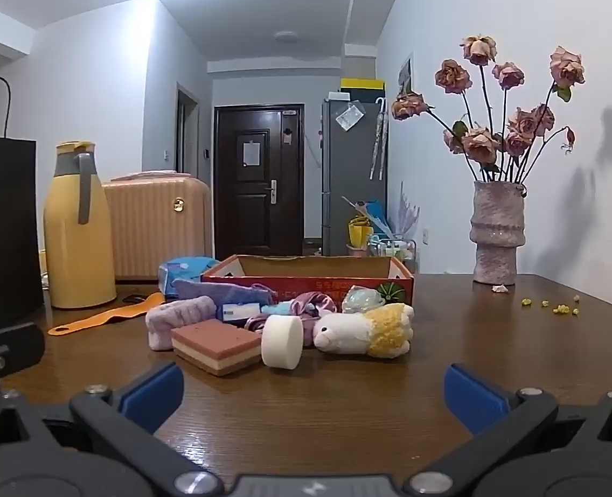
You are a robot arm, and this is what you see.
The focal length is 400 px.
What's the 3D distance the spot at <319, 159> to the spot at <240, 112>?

1.24 meters

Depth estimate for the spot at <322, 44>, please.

4.28 meters

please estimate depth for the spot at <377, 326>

0.46 meters

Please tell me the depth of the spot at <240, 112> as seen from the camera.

5.11 meters

